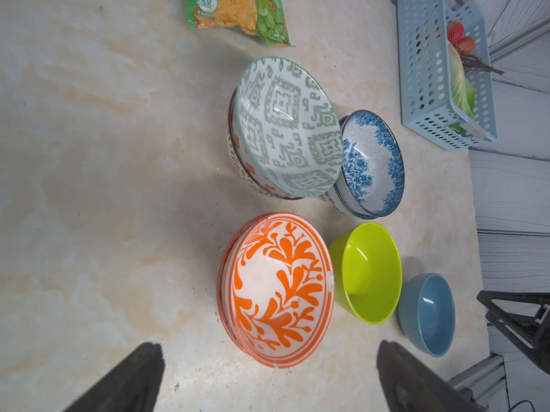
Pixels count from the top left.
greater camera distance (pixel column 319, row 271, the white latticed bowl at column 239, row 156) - Pixel column 319, row 271
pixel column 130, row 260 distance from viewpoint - 7.2 inches
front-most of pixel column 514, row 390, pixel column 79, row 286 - Pixel column 79, row 286
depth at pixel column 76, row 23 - 7.3 inches
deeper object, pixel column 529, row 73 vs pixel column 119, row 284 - Pixel column 529, row 73
